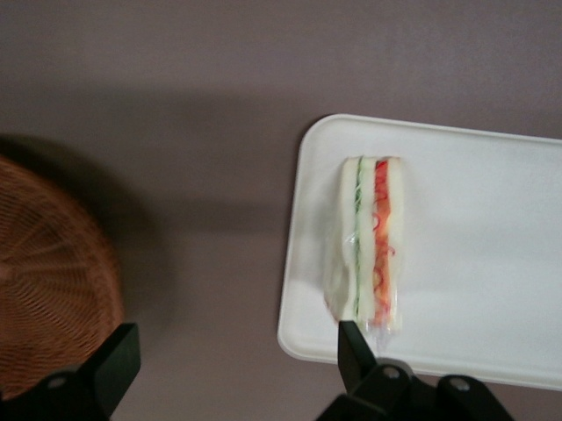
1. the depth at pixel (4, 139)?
316 mm
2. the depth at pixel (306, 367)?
402 mm
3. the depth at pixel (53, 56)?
286 mm
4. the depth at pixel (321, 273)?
348 mm
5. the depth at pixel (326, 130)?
294 mm
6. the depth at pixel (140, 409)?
445 mm
